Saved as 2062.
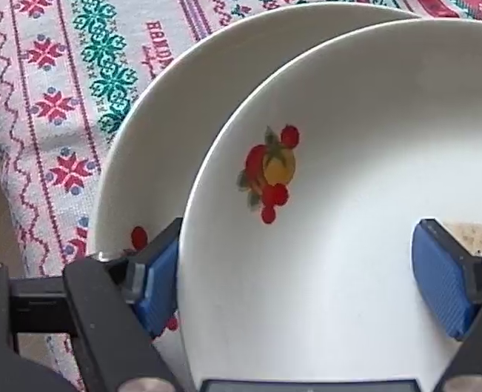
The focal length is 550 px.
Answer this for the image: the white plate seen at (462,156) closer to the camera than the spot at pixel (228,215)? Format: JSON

{"answer": false}

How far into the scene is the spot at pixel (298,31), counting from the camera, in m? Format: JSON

{"answer_m": 0.179}

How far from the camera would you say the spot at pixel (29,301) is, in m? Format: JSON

{"answer_m": 0.098}

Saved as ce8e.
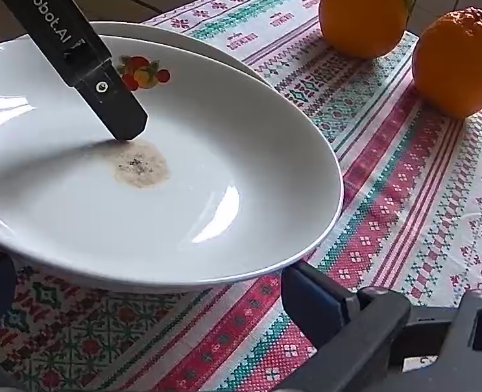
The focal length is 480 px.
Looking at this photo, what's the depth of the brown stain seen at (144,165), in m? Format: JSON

{"answer_m": 0.186}

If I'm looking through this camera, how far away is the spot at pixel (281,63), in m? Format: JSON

{"answer_m": 0.375}

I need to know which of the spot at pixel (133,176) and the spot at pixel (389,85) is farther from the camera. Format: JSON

{"answer": "spot at pixel (389,85)"}

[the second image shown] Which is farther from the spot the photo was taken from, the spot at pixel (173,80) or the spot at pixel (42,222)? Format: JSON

{"answer": "spot at pixel (173,80)"}

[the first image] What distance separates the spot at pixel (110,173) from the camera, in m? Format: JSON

{"answer_m": 0.150}

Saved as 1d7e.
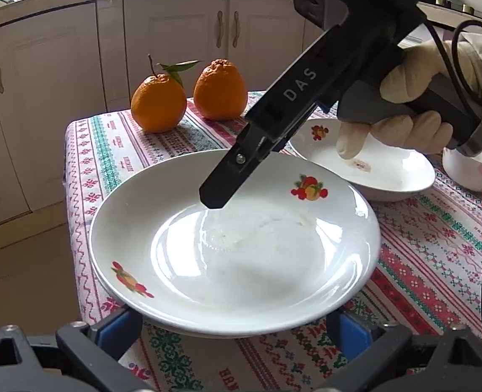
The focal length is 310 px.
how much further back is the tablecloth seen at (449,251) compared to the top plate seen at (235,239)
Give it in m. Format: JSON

{"answer_m": 0.045}

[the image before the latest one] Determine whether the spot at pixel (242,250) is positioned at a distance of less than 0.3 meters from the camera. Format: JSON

{"answer": true}

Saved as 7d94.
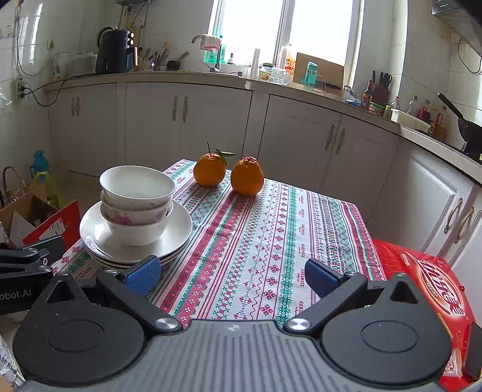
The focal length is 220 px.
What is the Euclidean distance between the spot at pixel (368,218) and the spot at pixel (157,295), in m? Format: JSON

{"answer_m": 1.322}

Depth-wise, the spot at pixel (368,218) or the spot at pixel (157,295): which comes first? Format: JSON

{"answer": "spot at pixel (157,295)"}

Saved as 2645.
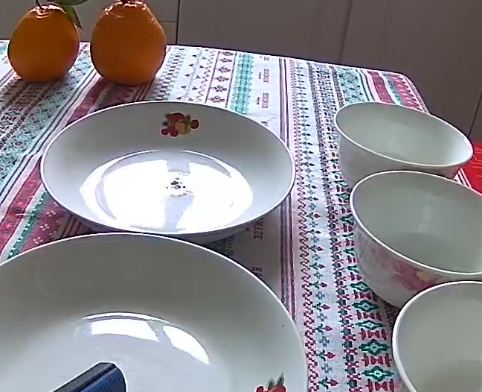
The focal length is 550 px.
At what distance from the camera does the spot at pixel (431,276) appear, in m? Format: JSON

{"answer_m": 0.279}

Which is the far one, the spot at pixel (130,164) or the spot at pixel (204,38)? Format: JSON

{"answer": "spot at pixel (204,38)"}

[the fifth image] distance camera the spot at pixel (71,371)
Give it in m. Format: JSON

{"answer_m": 0.264}

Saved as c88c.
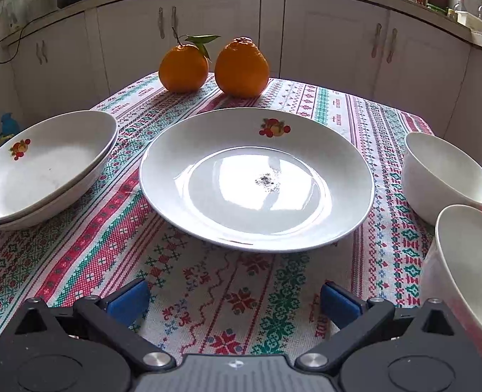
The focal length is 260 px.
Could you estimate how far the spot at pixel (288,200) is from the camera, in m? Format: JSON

{"answer_m": 0.208}

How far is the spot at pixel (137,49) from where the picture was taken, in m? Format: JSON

{"answer_m": 0.985}

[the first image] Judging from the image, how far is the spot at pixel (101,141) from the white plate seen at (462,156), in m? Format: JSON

{"answer_m": 0.126}

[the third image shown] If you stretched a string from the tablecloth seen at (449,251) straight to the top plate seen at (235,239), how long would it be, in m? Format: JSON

{"answer_m": 0.210}

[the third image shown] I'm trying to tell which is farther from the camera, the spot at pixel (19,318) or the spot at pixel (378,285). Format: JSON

{"answer": "spot at pixel (19,318)"}

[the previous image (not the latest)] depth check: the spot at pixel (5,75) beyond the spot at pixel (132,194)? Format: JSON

{"answer": true}

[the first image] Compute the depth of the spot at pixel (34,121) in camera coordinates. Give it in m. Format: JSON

{"answer_m": 0.198}

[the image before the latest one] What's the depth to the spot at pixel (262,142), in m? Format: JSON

{"answer_m": 0.432}

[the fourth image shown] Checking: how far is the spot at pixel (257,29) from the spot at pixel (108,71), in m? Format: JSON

{"answer_m": 1.105}

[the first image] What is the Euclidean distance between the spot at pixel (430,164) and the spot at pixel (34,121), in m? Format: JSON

{"answer_m": 0.142}

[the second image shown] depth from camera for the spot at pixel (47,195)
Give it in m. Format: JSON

{"answer_m": 0.159}

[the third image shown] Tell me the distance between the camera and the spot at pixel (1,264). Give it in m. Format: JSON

{"answer_m": 0.892}

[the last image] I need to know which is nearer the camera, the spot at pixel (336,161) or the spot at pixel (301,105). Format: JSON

{"answer": "spot at pixel (336,161)"}

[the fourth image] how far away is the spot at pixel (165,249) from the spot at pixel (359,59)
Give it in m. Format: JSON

{"answer_m": 1.724}

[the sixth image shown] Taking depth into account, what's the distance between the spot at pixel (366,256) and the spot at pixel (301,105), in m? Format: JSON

{"answer_m": 0.273}

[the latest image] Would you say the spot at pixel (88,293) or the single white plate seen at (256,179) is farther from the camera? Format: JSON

{"answer": "single white plate seen at (256,179)"}

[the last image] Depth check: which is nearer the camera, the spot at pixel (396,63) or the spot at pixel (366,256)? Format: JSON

{"answer": "spot at pixel (366,256)"}

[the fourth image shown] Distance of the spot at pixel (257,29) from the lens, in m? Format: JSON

{"answer_m": 1.281}

